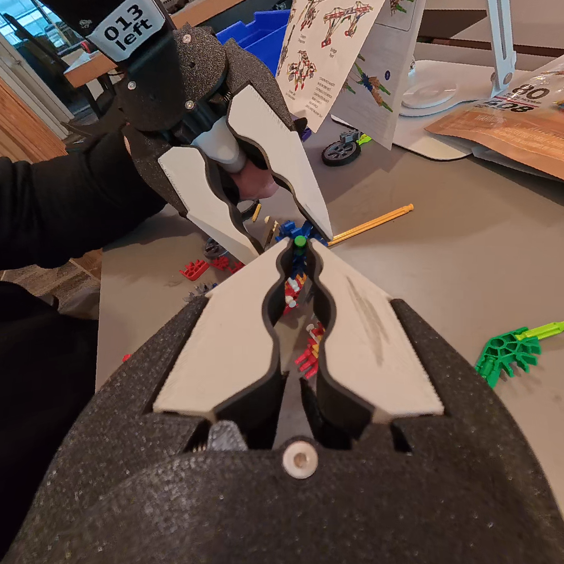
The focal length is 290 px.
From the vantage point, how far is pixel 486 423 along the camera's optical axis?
0.194 feet

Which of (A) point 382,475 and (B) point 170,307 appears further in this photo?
(B) point 170,307

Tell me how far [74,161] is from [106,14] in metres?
0.242

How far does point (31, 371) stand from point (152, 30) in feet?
0.954

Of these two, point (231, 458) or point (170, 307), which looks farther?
point (170, 307)

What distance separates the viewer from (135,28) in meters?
0.165

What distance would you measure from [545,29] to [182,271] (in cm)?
54.5

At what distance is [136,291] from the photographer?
327mm

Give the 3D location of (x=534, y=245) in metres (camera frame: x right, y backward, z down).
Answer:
(0.176, -0.190, -0.026)

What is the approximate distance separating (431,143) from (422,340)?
0.288 m

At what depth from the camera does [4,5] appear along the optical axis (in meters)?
4.342

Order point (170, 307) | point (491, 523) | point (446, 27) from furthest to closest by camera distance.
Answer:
point (446, 27)
point (170, 307)
point (491, 523)

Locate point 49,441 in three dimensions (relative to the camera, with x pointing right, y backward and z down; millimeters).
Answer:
(-190, -261, 131)

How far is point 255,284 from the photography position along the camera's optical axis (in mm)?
103

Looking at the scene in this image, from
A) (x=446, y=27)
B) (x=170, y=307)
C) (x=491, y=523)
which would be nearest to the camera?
(x=491, y=523)

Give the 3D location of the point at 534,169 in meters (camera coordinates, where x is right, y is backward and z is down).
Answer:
(0.196, -0.209, -0.088)

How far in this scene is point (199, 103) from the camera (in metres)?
0.173

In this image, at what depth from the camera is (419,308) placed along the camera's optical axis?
0.644 feet

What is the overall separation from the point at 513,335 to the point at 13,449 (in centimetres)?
35.7

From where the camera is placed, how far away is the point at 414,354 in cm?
7.5

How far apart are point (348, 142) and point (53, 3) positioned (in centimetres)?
27.5

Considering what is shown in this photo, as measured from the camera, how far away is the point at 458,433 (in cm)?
5.8
